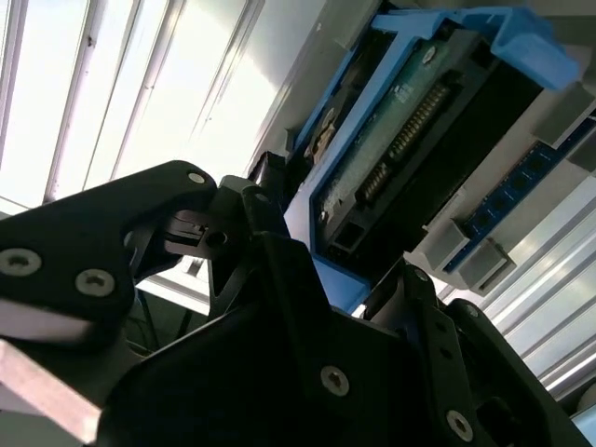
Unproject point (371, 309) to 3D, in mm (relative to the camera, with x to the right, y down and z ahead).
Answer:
(24, 29, 120)

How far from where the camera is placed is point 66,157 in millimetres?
260

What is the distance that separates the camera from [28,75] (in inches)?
9.12

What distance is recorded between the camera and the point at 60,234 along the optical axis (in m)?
0.07

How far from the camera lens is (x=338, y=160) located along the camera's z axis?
0.408 feet

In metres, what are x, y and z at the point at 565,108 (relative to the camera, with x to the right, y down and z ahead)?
(0.167, -0.070, 0.227)

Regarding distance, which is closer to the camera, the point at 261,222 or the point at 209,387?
the point at 209,387

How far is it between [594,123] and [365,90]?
17.0cm

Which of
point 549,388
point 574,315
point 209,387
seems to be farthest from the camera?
point 549,388

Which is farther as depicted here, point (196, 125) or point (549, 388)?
point (549, 388)

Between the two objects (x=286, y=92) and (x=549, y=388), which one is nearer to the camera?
(x=286, y=92)

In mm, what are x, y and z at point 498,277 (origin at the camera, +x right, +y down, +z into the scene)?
(151, 41, 273)

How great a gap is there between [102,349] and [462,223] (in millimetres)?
261

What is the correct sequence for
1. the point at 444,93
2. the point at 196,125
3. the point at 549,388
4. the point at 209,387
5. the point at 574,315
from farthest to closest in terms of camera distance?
1. the point at 549,388
2. the point at 574,315
3. the point at 196,125
4. the point at 444,93
5. the point at 209,387

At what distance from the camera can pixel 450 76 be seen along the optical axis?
0.284 ft

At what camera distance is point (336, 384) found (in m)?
0.06

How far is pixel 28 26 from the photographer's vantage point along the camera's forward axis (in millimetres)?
218

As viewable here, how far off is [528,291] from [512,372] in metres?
0.27

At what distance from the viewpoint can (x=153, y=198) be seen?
0.09m

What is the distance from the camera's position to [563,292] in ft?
1.05

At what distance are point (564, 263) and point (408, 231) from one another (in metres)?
0.28

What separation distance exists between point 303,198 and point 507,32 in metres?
0.08

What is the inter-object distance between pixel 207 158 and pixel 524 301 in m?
0.30
